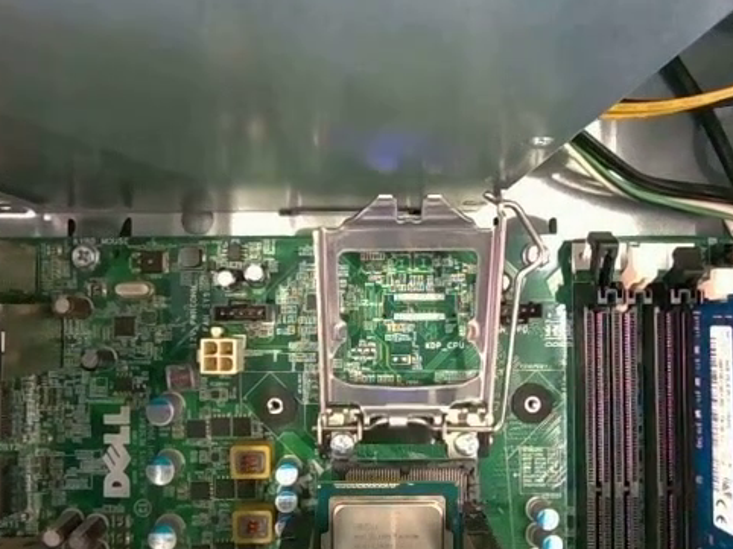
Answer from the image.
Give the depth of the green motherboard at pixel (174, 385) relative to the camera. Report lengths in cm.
17.3
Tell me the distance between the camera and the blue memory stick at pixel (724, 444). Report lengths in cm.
15.6
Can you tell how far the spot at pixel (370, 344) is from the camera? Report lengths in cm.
17.7
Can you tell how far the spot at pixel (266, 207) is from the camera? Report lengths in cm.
17.8
